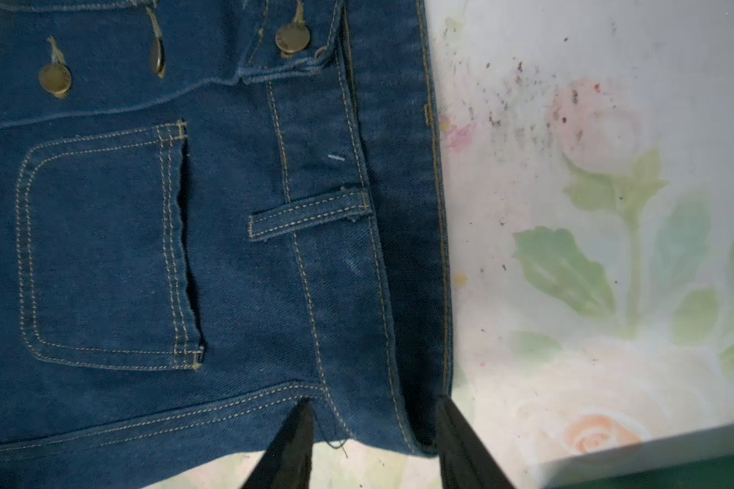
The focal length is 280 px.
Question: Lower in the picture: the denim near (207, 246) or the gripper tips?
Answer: The gripper tips are lower in the picture.

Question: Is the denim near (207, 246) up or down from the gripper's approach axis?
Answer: Go up.

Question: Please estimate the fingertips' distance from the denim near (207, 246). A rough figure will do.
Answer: It's 0.11 meters.

